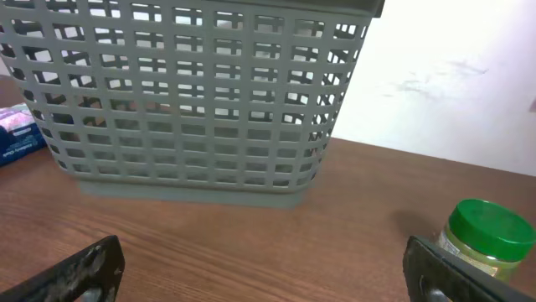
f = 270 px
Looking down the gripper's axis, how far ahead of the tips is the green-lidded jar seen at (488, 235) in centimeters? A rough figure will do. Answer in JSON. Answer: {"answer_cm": 13}
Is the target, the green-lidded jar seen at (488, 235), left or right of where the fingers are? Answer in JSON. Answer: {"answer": "right"}
